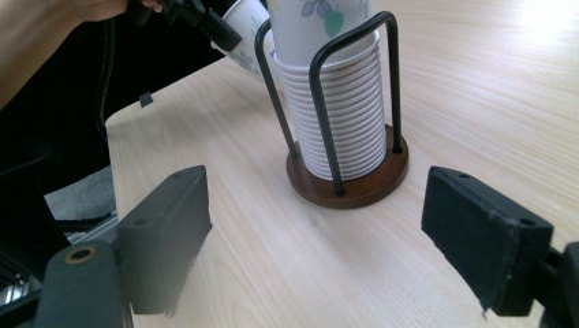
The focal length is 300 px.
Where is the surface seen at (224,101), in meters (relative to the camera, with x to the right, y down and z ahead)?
(-0.090, -0.087, 0.417)

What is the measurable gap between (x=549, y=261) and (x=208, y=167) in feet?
0.97

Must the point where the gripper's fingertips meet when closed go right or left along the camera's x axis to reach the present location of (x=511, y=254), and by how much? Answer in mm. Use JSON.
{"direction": "right", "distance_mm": 39}

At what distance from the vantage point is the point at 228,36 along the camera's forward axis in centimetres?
30.0

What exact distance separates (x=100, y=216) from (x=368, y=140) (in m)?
1.37

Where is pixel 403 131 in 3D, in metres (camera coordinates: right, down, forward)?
(0.108, -0.030, 0.280)

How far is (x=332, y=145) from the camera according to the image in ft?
0.65

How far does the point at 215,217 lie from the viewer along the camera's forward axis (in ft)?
0.87

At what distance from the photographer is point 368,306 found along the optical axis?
0.588ft

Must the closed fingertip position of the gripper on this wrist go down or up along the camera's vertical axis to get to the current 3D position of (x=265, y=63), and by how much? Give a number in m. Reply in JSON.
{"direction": "up", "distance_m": 0.080}

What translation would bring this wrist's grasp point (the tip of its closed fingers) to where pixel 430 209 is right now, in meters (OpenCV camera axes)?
(0.035, 0.008, -0.020)

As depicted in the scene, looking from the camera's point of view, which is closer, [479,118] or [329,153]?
[329,153]

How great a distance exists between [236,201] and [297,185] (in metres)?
0.06

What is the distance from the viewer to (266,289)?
20.4 centimetres

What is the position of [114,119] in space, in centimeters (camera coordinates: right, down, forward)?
(-28.2, -7.1, 47.6)

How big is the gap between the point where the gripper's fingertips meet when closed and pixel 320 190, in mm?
129

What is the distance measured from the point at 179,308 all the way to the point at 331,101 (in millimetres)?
179

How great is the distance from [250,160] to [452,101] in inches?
8.27

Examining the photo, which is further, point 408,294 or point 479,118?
point 479,118

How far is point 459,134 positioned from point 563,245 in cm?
11.2

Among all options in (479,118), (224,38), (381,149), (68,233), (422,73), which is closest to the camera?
(381,149)

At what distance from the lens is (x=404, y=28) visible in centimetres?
43.3

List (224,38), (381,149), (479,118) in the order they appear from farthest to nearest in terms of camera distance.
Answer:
(224,38), (479,118), (381,149)

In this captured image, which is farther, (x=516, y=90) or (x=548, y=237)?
(x=516, y=90)

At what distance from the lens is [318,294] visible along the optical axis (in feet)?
0.63

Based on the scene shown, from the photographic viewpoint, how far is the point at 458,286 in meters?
0.17

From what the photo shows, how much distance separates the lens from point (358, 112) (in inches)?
7.89
